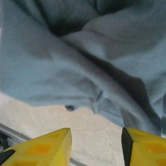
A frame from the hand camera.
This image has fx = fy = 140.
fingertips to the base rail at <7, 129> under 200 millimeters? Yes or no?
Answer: no
